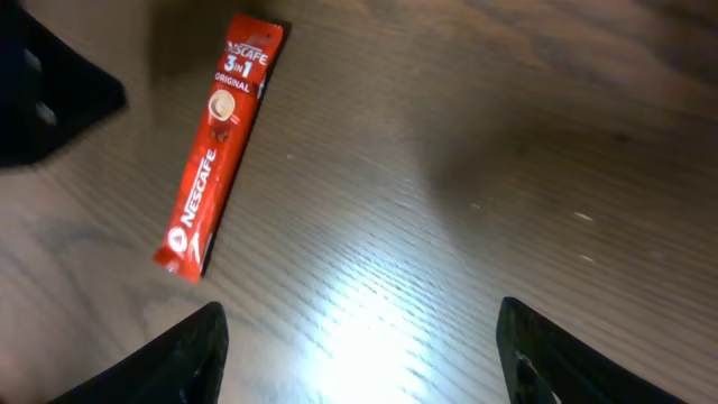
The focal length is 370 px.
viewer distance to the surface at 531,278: 6.4 inches.
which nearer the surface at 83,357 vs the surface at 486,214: The surface at 486,214.
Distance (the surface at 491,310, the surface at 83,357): 11.4 inches.
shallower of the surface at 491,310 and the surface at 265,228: The surface at 491,310.
